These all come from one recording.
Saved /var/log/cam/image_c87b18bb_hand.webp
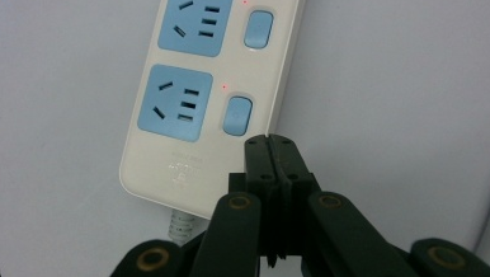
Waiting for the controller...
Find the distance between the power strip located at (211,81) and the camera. About 5.2 in.
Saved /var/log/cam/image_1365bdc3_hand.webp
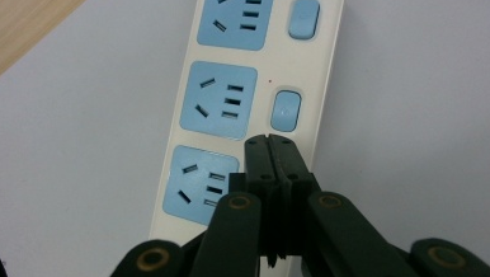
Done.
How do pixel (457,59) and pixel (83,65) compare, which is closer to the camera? Pixel (457,59).
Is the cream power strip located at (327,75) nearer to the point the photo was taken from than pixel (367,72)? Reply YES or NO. YES.
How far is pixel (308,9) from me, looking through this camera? About 4.9 in.
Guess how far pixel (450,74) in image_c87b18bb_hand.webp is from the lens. About 5.4 in.
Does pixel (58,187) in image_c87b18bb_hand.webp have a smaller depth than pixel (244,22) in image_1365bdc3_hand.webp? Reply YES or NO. NO.
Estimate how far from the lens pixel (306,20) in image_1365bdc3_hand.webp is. About 4.8 in.
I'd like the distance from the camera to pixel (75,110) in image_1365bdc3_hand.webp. About 7.4 in.
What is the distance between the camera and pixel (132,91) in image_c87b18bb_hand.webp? About 6.9 in.
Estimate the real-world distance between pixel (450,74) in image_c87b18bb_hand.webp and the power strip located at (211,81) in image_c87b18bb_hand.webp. About 4.7 in.
